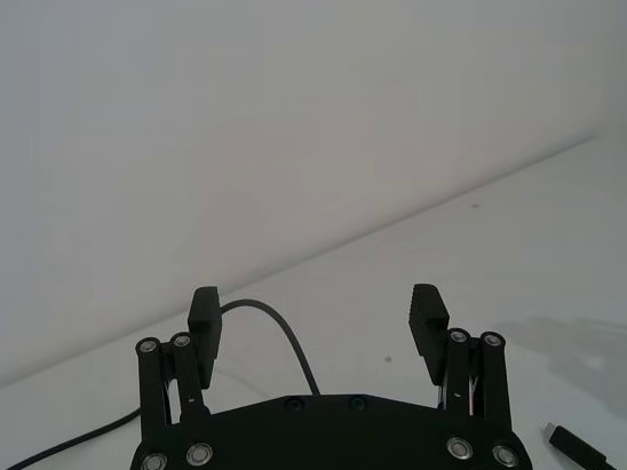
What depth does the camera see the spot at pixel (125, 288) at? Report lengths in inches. 16.0 inches.
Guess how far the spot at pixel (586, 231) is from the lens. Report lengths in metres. 0.529 metres.
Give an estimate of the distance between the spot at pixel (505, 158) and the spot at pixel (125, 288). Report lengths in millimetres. 567 millimetres.
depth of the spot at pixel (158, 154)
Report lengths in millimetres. 384 millimetres.
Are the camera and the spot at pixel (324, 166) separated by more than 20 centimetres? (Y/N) Y.
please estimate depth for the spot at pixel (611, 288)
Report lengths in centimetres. 42.2 centimetres.
